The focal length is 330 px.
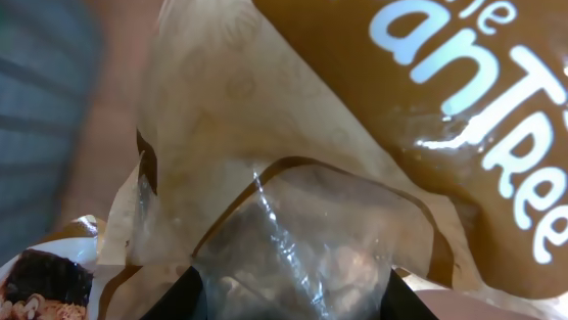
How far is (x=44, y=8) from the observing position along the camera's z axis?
362mm

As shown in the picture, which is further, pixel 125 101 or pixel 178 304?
pixel 125 101

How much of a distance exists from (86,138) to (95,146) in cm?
1.4

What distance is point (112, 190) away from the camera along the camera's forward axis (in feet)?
1.331

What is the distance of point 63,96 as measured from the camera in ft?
1.200

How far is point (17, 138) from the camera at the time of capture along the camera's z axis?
361mm

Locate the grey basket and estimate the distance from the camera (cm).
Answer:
(14, 93), 36.0 cm

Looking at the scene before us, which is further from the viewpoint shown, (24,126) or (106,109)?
(106,109)

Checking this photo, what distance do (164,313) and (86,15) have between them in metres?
0.440

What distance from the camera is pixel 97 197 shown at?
15.84 inches

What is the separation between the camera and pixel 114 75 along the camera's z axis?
1.324ft

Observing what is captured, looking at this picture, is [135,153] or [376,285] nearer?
[376,285]

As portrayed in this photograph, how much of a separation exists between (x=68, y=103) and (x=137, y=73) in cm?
8.2

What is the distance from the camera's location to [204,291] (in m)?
0.080

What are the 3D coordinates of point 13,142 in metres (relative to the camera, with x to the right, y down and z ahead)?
(-0.291, -0.019, 0.360)

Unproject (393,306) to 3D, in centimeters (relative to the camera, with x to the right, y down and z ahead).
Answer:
(2.2, 2.9, 6.6)

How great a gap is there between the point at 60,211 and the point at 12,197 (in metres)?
0.050

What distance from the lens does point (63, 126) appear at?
1.224 feet
